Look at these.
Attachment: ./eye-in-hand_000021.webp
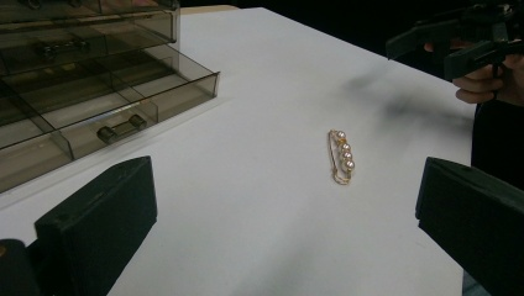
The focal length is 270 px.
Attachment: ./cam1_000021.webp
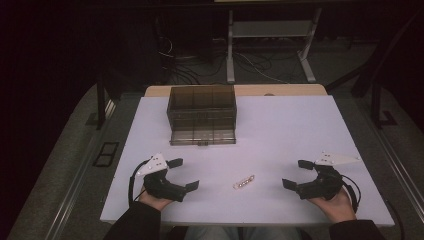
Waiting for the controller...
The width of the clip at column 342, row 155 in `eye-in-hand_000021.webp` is 1.8 cm.
